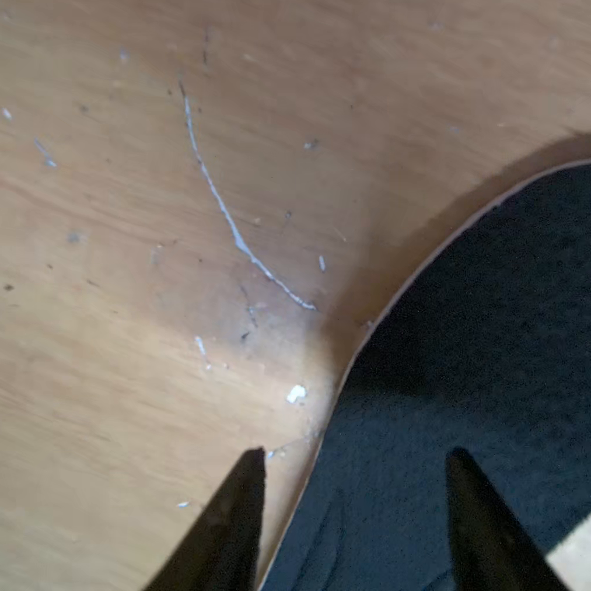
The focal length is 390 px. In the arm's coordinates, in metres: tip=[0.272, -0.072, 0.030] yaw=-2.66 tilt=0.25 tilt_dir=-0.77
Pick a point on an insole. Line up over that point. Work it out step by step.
Insole: at (521, 359)
Where the gripper would land: (349, 407)
Offset right in the image ~ 0.047 m
Offset up in the image ~ 0.018 m
Image right, in the arm's axes = (cos(yaw), sin(yaw)) = (cos(-2.66), sin(-2.66)) = (-0.886, -0.463)
Image up, in the arm's axes = (-sin(yaw), cos(yaw)) = (0.463, -0.886)
Move = offset right * image right + offset up * image up = 0.047 * (-0.886, -0.463) + 0.018 * (0.463, -0.886) = (-0.033, -0.038) m
Target = tip + move = (0.272, -0.072) + (-0.033, -0.038) = (0.239, -0.110) m
Distance to move = sqrt((-0.033)**2 + (-0.038)**2) = 0.050 m
Lined up before the move (within 0.02 m)? 0.050 >= 0.02, so no
